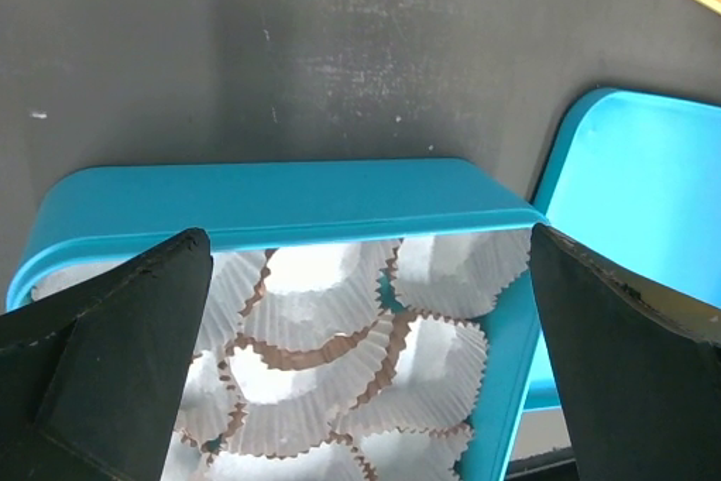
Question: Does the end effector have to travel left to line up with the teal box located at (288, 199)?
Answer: Yes.

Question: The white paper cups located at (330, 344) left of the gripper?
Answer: Yes.

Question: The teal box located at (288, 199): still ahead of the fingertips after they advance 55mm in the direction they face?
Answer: No.

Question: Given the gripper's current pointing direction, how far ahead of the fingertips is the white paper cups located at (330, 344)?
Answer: 8mm.

